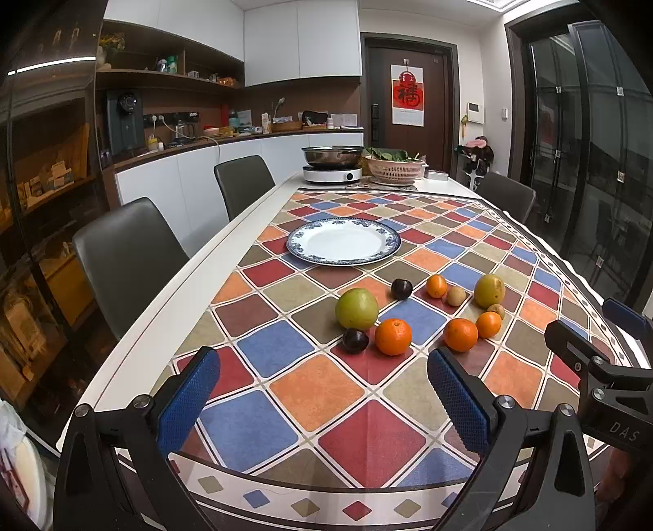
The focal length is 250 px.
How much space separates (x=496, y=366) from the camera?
0.217m

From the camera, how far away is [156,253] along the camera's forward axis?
704 mm

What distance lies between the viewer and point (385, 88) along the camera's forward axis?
189.6 centimetres

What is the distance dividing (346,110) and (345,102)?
8.0 centimetres

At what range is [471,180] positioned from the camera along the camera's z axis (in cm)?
187.4

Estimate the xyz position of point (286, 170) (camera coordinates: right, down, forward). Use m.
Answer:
(-0.324, -0.925, 2.021)

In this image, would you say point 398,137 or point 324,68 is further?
point 398,137

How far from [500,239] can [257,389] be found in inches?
23.81

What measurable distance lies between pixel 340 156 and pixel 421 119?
1855mm

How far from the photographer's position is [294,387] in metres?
0.222

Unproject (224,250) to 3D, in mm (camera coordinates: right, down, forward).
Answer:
(-200, -54, 476)

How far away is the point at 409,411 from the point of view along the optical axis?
0.192 m

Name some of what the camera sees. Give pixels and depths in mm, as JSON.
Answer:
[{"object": "green apple", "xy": [356, 309], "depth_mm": 256}, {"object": "yellow-green pear", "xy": [489, 290], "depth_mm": 279}, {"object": "steel pot", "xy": [333, 162], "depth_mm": 894}]

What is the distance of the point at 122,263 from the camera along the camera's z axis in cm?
58.1

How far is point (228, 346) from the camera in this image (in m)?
0.266

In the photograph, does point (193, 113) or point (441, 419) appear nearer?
point (441, 419)

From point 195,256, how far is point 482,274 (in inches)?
21.30

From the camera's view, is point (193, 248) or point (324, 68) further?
point (324, 68)
